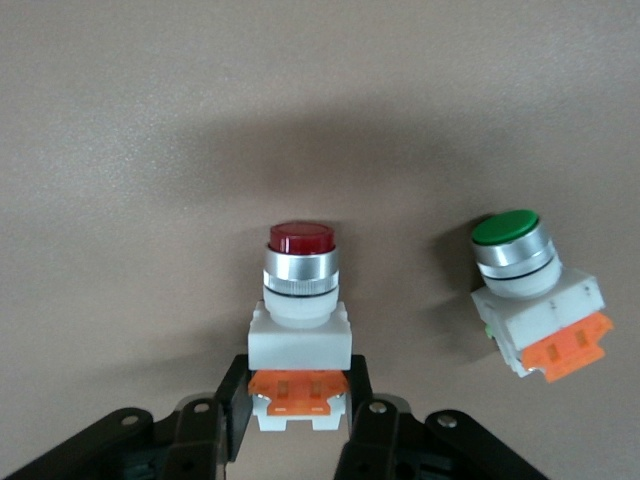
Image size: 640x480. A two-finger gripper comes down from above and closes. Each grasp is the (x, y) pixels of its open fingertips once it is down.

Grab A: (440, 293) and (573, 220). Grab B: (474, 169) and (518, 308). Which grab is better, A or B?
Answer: A

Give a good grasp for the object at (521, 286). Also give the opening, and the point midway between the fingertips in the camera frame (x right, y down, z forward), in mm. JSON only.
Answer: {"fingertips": [[454, 318], [581, 251]], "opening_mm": 61, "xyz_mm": [83, 17, 164]}

